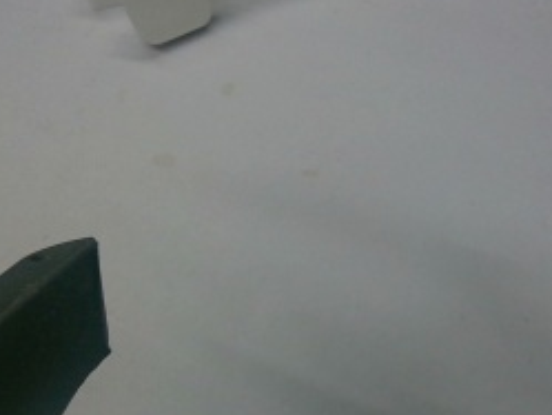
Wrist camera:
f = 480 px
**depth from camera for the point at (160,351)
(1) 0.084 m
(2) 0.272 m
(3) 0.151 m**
(3)

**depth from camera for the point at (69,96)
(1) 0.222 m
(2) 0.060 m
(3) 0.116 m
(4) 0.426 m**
(1)

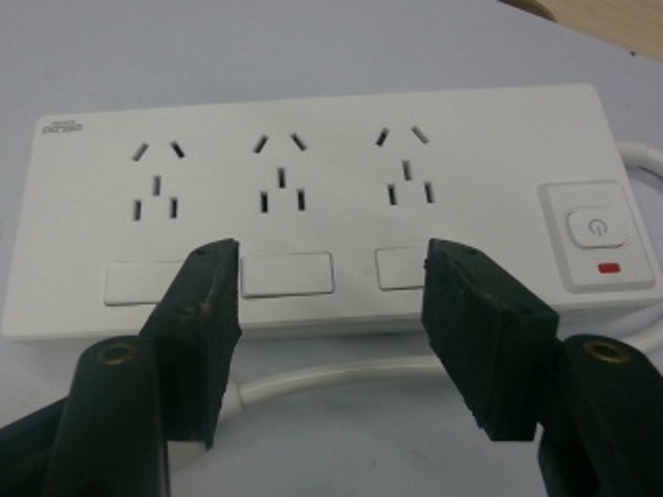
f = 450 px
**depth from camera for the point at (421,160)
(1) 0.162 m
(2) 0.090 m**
(1)

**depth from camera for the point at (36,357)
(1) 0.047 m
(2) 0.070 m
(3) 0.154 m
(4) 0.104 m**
(3)

